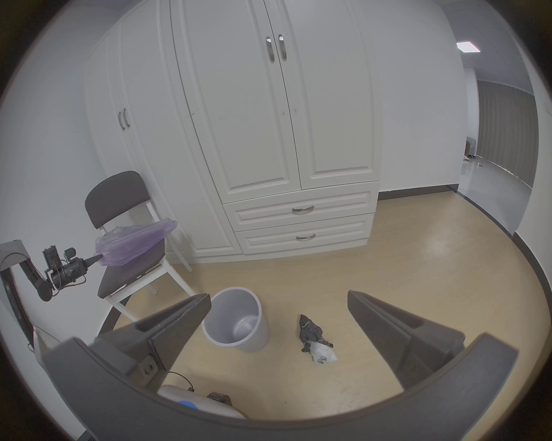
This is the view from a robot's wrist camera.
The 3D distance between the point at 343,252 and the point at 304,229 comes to 0.323 m.
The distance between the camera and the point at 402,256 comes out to 0.732 m.
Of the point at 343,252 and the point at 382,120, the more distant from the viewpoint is the point at 343,252.
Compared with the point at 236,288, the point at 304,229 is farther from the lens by 0.258 m.
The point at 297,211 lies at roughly 0.740 m from the camera.
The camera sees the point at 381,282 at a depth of 0.649 m.
